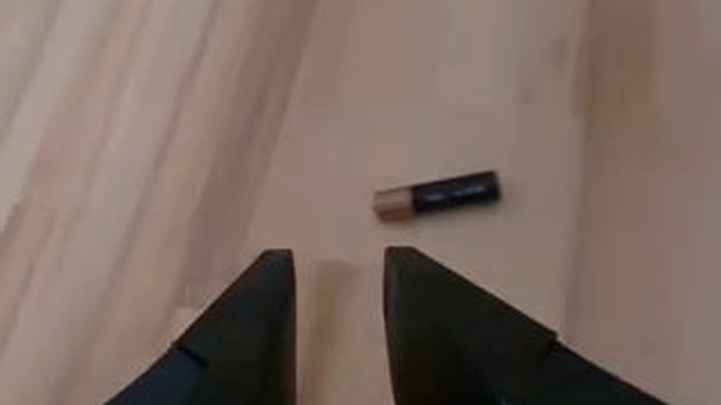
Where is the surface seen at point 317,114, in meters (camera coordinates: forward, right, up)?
(0.292, -0.018, 0.035)

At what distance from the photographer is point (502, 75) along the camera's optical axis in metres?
0.28

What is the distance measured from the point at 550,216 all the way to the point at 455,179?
33mm

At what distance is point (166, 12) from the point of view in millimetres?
336

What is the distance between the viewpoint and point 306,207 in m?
0.28

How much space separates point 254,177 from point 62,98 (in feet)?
0.38

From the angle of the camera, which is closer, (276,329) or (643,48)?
(276,329)

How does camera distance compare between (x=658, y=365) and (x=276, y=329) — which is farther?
(x=658, y=365)

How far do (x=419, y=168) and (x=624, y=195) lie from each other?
0.224ft

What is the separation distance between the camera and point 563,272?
24.5cm

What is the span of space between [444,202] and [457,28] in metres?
0.08

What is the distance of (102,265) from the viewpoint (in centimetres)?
28.7

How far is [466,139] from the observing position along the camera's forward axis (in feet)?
0.89

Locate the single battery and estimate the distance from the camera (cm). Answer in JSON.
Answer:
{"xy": [439, 197], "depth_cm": 25.8}

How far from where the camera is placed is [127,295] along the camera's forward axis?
11.00 inches

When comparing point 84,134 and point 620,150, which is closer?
point 620,150

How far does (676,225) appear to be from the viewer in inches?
9.59

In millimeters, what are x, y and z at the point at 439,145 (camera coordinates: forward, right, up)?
(274, 28, 21)
